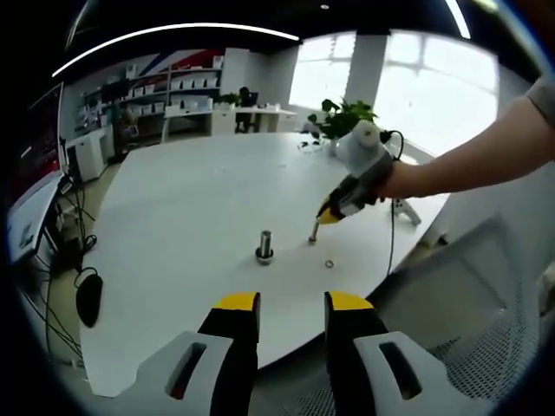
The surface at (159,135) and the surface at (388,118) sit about 503cm from each other.
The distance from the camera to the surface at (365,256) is 40cm.
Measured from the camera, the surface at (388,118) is 225cm away.
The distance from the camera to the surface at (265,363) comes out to 19cm.
